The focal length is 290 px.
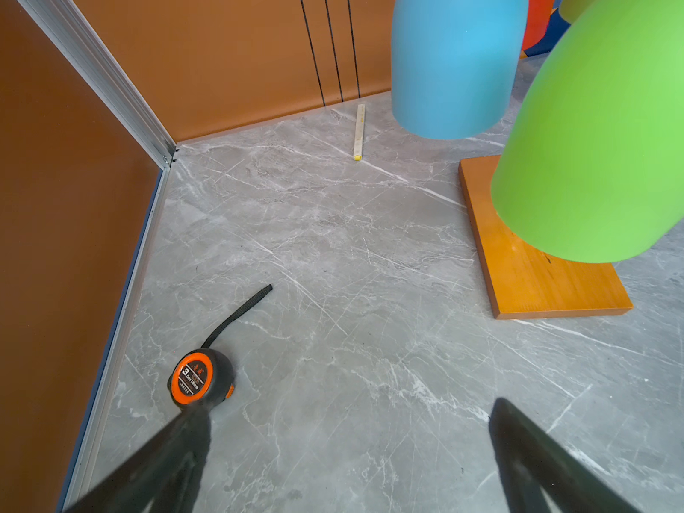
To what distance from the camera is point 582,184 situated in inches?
4.32

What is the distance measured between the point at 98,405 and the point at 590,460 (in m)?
0.50

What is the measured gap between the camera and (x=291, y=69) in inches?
20.69

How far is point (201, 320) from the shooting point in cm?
36.4

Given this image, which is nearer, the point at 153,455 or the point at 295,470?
the point at 153,455

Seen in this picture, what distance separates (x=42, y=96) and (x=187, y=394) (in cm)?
41.8

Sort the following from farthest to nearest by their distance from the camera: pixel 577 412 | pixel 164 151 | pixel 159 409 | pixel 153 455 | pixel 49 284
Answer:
pixel 164 151, pixel 49 284, pixel 159 409, pixel 577 412, pixel 153 455

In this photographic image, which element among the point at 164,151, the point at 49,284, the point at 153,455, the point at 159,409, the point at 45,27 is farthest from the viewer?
the point at 164,151

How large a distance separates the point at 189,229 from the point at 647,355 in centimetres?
56.3

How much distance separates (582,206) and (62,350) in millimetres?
497

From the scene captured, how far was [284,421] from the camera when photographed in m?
0.29

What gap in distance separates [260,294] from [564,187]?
31.5 centimetres

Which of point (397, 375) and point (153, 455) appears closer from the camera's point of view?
point (153, 455)

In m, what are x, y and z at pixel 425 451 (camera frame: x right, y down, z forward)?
(0.075, 0.162, 0.257)

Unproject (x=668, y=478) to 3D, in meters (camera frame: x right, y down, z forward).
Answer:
(0.255, 0.161, 0.219)

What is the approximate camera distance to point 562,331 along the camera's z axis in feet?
0.93

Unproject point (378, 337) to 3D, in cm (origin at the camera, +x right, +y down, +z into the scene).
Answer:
(4.0, 8.2, 31.4)

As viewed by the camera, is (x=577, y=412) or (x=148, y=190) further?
(x=148, y=190)

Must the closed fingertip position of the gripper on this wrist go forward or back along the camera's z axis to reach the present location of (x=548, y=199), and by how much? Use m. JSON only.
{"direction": "forward", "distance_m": 0.029}

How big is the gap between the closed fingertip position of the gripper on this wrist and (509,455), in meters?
0.05

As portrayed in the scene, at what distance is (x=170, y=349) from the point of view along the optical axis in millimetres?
352

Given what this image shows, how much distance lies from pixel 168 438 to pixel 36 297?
1.283 ft

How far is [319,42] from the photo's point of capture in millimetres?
496

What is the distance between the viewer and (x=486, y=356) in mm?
284

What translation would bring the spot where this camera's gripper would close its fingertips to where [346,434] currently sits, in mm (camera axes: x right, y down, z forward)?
(2, 107, 180)

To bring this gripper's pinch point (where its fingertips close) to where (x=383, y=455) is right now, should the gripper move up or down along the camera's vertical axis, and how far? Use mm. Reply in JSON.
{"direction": "down", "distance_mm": 118}

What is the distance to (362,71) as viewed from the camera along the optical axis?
1.775 ft
